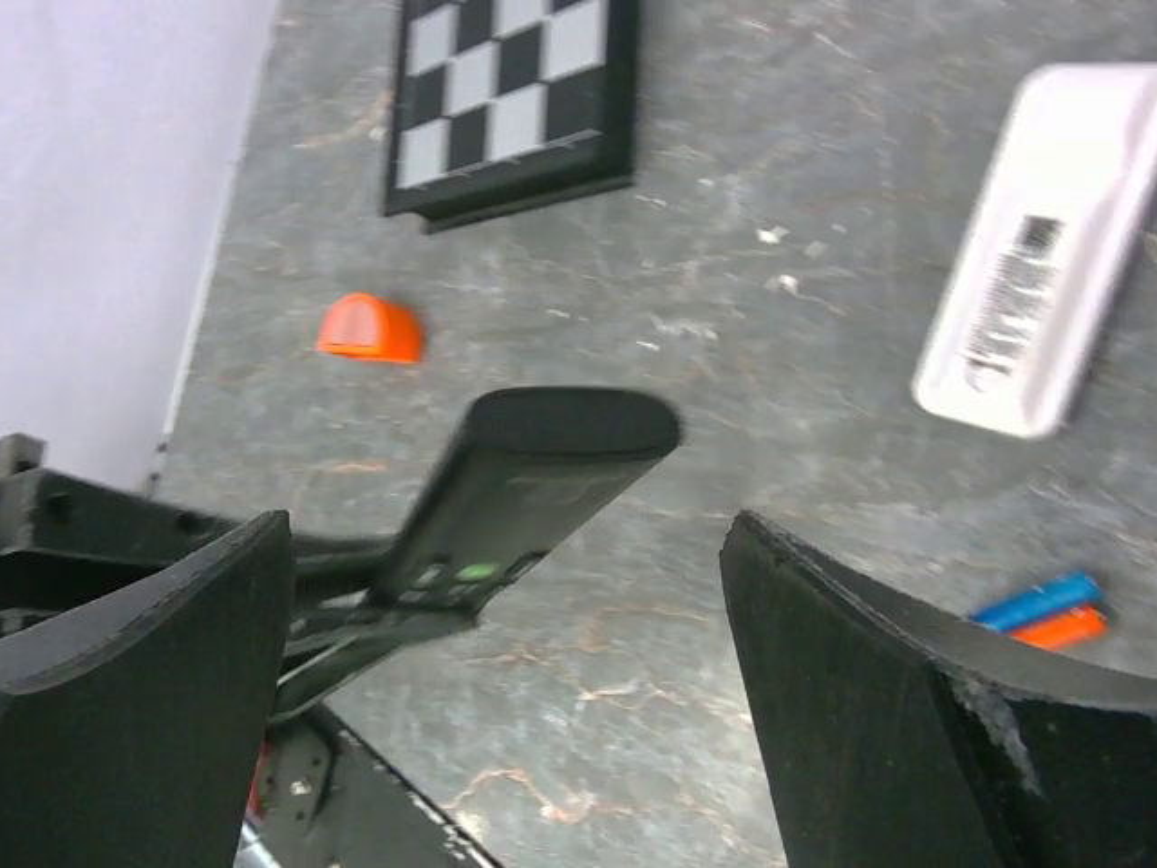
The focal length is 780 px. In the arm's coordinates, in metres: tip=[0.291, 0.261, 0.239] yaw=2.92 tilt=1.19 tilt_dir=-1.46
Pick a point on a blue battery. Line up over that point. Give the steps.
Blue battery: at (1071, 588)
Spot straight below the gripper: (572, 529)
Error right in the image ≈ 0.072 m
Error up in the image ≈ -0.014 m
Image right, in the arm's axes = (cos(yaw), sin(yaw)) = (cos(2.92), sin(2.92)) = (-0.976, 0.220)
Image up, in the arm's axes = (-sin(yaw), cos(yaw)) = (-0.220, -0.976)
Move = error right × image right + error up × image up = 0.072 × (-0.976, 0.220) + (-0.014) × (-0.220, -0.976) = (-0.067, 0.030) m
Target = tip + move = (0.291, 0.261) + (-0.067, 0.030) = (0.224, 0.291) m
Distance to move = √((-0.067)² + 0.030²) = 0.073 m
Lined up to begin with (within 0.02 m)? 0.073 ≥ 0.02, so no
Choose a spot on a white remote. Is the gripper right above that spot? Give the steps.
White remote: at (1098, 113)
Spot straight below the gripper: (572, 529)
Error right in the image ≈ 0.098 m
Error up in the image ≈ 0.147 m
Image right, in the arm's axes = (cos(yaw), sin(yaw)) = (cos(2.92), sin(2.92)) = (-0.976, 0.220)
Image up, in the arm's axes = (-sin(yaw), cos(yaw)) = (-0.220, -0.976)
Move = error right × image right + error up × image up = 0.098 × (-0.976, 0.220) + 0.147 × (-0.220, -0.976) = (-0.128, -0.122) m
Target = tip + move = (0.291, 0.261) + (-0.128, -0.122) = (0.163, 0.139) m
Distance to move = √((-0.128)² + (-0.122)²) = 0.177 m
Lined up (within 0.02 m)? 0.177 ≥ 0.02, so no
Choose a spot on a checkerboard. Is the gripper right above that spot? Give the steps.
Checkerboard: at (517, 71)
Spot straight below the gripper: (572, 529)
Error right in the image ≈ -0.141 m
Error up in the image ≈ 0.258 m
Image right, in the arm's axes = (cos(yaw), sin(yaw)) = (cos(2.92), sin(2.92)) = (-0.976, 0.220)
Image up, in the arm's axes = (-sin(yaw), cos(yaw)) = (-0.220, -0.976)
Move = error right × image right + error up × image up = -0.141 × (-0.976, 0.220) + 0.258 × (-0.220, -0.976) = (0.081, -0.283) m
Target = tip + move = (0.291, 0.261) + (0.081, -0.283) = (0.372, -0.022) m
Distance to move = √(0.081² + (-0.283)²) = 0.294 m
Lined up (within 0.02 m)? 0.294 ≥ 0.02, so no
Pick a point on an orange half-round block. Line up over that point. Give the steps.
Orange half-round block: at (369, 330)
Spot straight below the gripper: (572, 529)
Error right in the image ≈ -0.268 m
Error up in the image ≈ 0.143 m
Image right, in the arm's axes = (cos(yaw), sin(yaw)) = (cos(2.92), sin(2.92)) = (-0.976, 0.220)
Image up, in the arm's axes = (-sin(yaw), cos(yaw)) = (-0.220, -0.976)
Move = error right × image right + error up × image up = -0.268 × (-0.976, 0.220) + 0.143 × (-0.220, -0.976) = (0.230, -0.199) m
Target = tip + move = (0.291, 0.261) + (0.230, -0.199) = (0.521, 0.062) m
Distance to move = √(0.230² + (-0.199)²) = 0.304 m
Lined up to begin with (within 0.02 m)? 0.304 ≥ 0.02, so no
